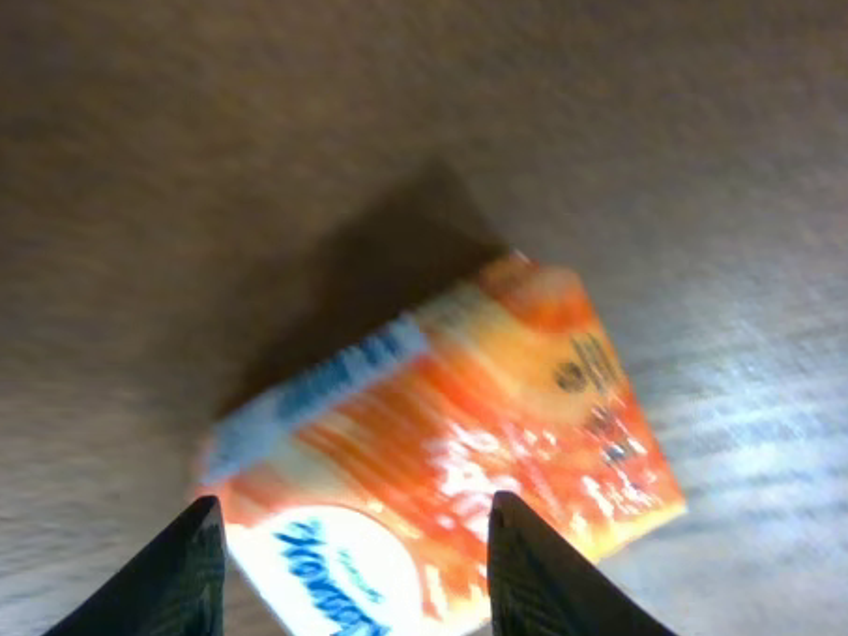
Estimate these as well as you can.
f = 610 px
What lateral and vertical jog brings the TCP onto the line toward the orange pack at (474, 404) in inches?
right by 0.8 and up by 0.5
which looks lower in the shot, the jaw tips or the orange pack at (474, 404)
the jaw tips
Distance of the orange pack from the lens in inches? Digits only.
4.0
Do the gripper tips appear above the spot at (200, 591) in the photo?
yes
